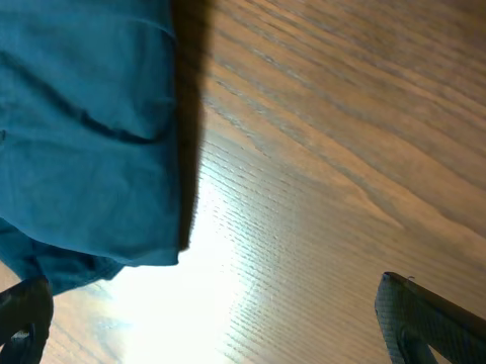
The forward distance from the fingertips along the tool axis to the navy fabric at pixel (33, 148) is 14.3 centimeters.
The side offset from the fingertips to the navy fabric works out to 12.4 centimeters to the left.
